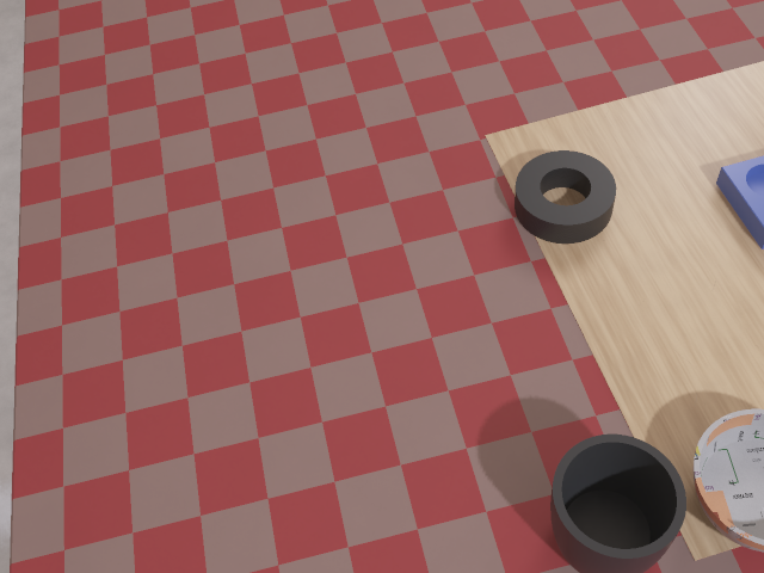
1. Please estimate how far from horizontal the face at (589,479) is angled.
Around 82°.
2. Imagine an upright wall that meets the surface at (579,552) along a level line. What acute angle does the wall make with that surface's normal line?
Around 88°.
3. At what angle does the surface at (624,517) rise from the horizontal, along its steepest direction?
Around 0°.
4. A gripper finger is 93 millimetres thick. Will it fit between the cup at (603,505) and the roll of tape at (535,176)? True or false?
True.
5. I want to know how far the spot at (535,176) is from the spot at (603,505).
Around 216 millimetres.
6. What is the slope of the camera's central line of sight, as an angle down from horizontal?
Around 54°.
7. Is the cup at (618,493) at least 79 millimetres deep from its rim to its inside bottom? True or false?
False.
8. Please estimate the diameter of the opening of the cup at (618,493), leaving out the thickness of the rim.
Around 52 millimetres.
